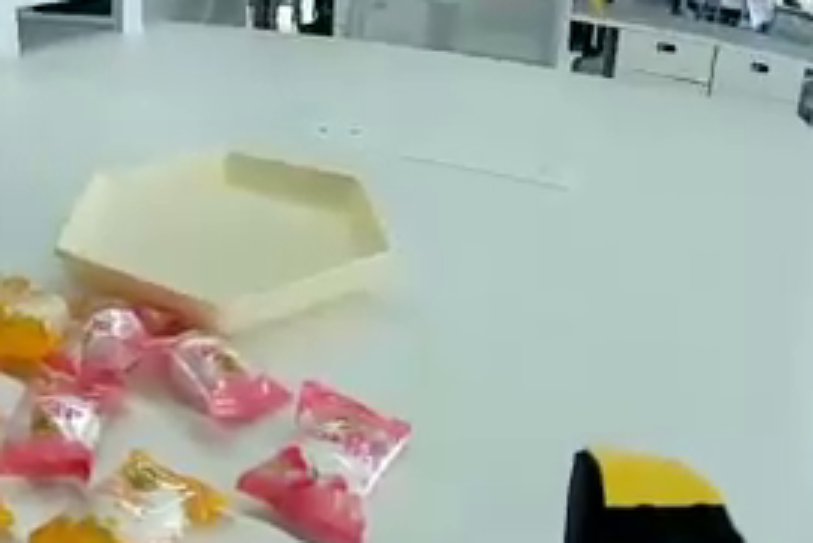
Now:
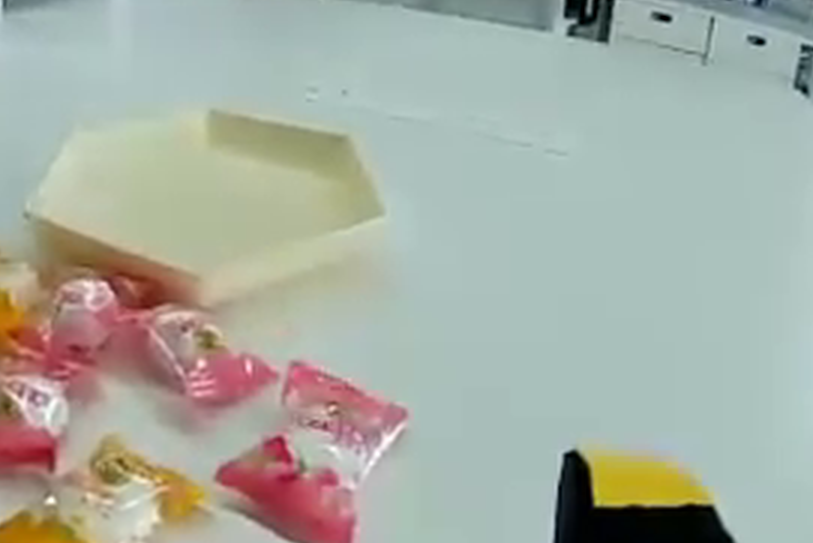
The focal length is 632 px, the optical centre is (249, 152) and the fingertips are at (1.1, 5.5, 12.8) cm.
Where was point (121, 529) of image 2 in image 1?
[151, 530]
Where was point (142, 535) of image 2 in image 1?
[170, 535]
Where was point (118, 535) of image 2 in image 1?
[148, 535]
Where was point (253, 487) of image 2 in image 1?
[271, 493]
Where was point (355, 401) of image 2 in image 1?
[362, 416]
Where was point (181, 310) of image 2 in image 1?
[203, 336]
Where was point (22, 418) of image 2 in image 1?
[59, 434]
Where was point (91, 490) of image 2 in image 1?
[123, 497]
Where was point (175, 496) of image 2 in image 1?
[200, 502]
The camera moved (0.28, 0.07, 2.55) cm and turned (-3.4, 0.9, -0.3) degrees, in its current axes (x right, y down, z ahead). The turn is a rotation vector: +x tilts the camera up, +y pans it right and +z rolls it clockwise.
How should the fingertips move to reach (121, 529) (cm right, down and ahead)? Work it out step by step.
In image 1: (151, 530)
Lens distortion: large, but it has little effect on this depth
With the camera's turn undone = (151, 530) rotated by (3.4, -0.9, 0.3) degrees = (142, 481)
Disparity in y = 481 − 529 = -48 px
Pixels from centre = 481 − 152 = 329 px
Depth = (focal length × move down − pixels from centre × move ahead) ÷ disparity = (632 × 0.07 − 329 × 2.55) ÷ (-48) = (44.24 − 838.95) ÷ (-48) = -794.71 ÷ (-48) = 16.6 cm
Right of the camera ≈ -3.9 cm
Down from the camera ≈ 11.6 cm
From the fingertips = (right, down, depth) − fingertips = (-3.9, 11.6, 16.6) − (1.1, 5.5, 12.8) = (-5.0, 6.1, 3.8) cm
Would closing now pinch that exact spot? no
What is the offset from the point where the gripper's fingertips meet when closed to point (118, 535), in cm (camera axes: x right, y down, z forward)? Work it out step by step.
In image 1: (148, 535)
Lens distortion: large, but it has little effect on this depth
With the camera's turn undone = (148, 535) rotated by (3.4, -0.9, 0.3) degrees = (139, 486)
Disparity in y = 486 − 535 = -49 px
Pixels from centre = 486 − 152 = 334 px
Depth = (focal length × move down − pixels from centre × move ahead) ÷ disparity = (632 × 0.07 − 334 × 2.55) ÷ (-49) = (44.24 − 851.7) ÷ (-49) = -807.46 ÷ (-49) = 16.5 cm
Right of the camera ≈ -4.0 cm
Down from the camera ≈ 11.7 cm
From the fingertips = (right, down, depth) − fingertips = (-4.0, 11.7, 16.5) − (1.1, 5.5, 12.8) = (-5.1, 6.2, 3.7) cm
Would closing now pinch that exact spot? no
